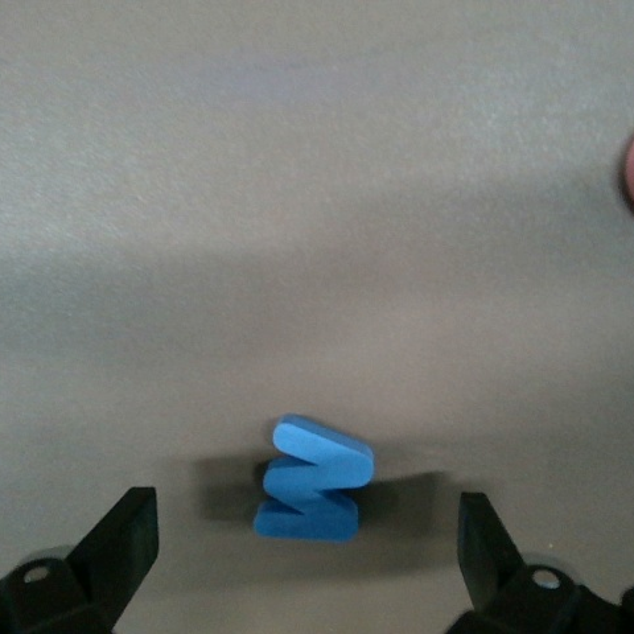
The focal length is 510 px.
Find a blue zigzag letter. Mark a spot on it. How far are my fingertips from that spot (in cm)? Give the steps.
Where the fingertips would meet: pixel (308, 516), depth ~ 16.4 cm
Blue zigzag letter: pixel (329, 461), depth ~ 15.0 cm
Forward = object depth - fingertip depth = 15.0 - 16.4 = -1.4 cm
Right of the fingertips ~ 0.7 cm
Down from the fingertips ~ -2.2 cm
Straight-line distance = sqrt(forward**2 + right**2 + down**2) = sqrt((-1.4)**2 + 0.7**2 + (-2.2)**2) = 2.7 cm
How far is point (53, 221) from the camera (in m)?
0.144
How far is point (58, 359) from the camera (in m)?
0.152
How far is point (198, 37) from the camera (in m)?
0.134
